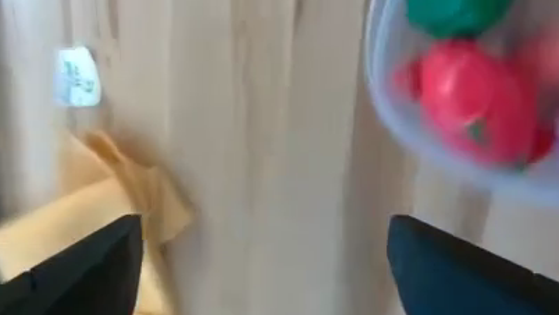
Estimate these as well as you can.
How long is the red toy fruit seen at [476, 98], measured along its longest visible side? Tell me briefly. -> Along its longest axis, the red toy fruit seen at [476, 98] measures 0.077 metres.
